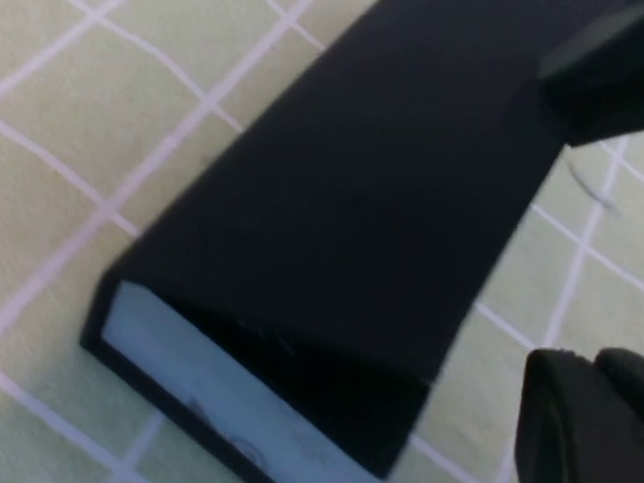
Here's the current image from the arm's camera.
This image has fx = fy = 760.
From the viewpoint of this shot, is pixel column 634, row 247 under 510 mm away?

Yes

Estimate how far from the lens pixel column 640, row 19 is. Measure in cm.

12.3 cm

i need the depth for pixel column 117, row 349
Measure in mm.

161 mm

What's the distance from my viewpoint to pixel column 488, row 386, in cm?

20.6 cm

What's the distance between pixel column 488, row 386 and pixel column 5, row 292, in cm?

12.5 cm

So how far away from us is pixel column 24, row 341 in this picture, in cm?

16.3 cm

